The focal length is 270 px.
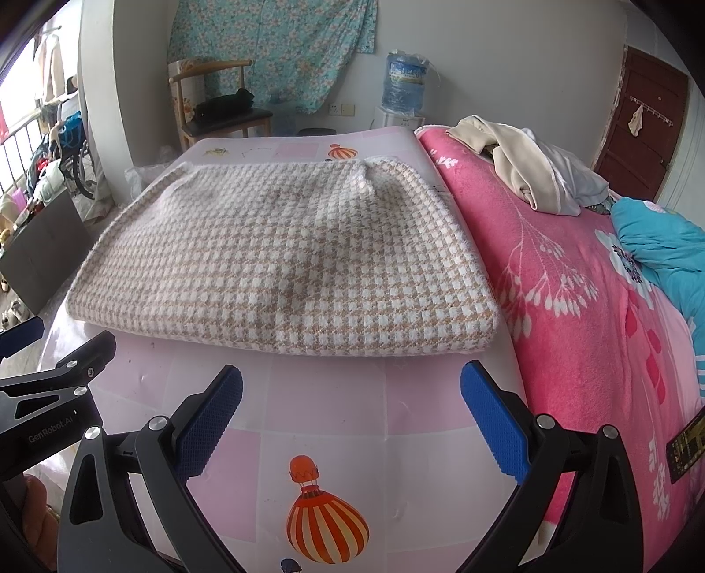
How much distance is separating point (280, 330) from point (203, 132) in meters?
1.113

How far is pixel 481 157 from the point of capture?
0.486 meters

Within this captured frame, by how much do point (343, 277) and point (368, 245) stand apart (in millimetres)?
43

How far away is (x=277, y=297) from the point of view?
203 millimetres

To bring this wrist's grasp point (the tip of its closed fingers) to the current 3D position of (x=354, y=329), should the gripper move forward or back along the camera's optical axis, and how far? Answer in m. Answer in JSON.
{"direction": "forward", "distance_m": 0.069}

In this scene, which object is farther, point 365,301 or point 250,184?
point 250,184

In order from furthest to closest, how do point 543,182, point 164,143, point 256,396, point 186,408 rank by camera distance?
point 164,143
point 543,182
point 256,396
point 186,408

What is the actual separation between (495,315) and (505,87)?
2.101 meters

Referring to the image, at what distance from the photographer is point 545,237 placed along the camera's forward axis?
32.2 cm

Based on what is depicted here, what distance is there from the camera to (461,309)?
19.9 cm

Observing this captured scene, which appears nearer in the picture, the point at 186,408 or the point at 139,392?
the point at 186,408

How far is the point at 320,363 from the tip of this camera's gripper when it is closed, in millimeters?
100

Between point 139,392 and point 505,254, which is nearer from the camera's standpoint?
point 139,392

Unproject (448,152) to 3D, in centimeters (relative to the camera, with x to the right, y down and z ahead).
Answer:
(20.3, -28.7, 47.8)

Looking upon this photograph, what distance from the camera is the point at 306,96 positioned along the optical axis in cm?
136.0

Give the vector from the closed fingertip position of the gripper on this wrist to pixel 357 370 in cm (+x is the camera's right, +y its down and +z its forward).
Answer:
(0.5, 2.9, 9.1)

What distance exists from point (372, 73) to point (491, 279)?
5.520 ft

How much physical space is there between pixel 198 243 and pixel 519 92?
225.6 centimetres

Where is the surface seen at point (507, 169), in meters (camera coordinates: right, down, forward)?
(0.305, -0.236, 0.421)

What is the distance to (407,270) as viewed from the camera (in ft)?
0.771

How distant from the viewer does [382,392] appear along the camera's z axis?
0.210 metres

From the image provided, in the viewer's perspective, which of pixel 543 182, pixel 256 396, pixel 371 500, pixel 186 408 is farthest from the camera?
pixel 543 182

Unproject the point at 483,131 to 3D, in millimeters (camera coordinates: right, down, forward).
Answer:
(305, -366, 485)

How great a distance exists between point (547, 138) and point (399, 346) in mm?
2463

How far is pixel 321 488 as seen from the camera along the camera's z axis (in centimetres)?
15.9

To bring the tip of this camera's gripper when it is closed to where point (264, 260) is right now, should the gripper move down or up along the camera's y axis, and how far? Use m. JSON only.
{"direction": "up", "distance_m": 0.063}

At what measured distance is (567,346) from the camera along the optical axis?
0.204 m
